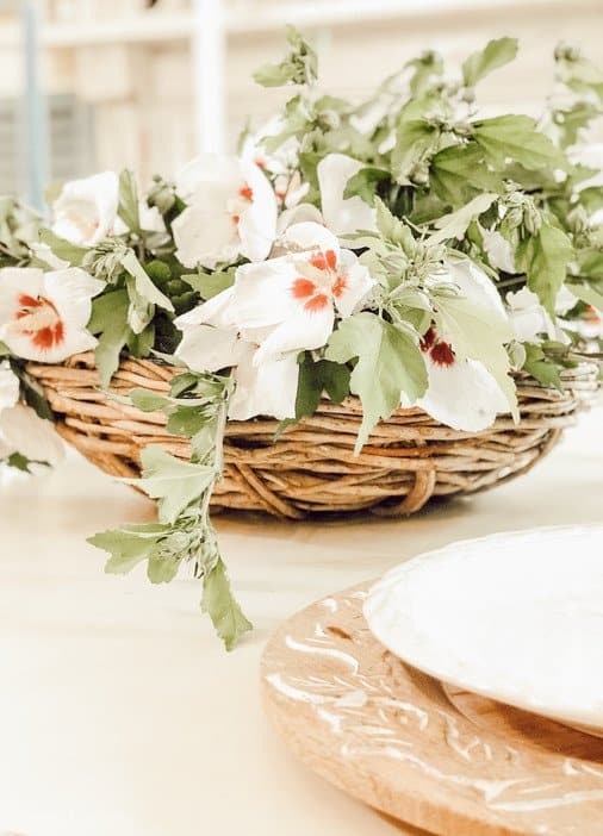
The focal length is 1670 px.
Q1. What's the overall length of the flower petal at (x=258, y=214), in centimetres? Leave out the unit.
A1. 6.8

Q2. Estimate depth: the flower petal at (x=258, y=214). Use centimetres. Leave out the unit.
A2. 118.0

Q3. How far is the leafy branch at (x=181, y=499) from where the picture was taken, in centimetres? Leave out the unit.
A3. 103.6

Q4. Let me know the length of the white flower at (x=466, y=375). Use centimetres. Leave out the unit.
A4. 11.6

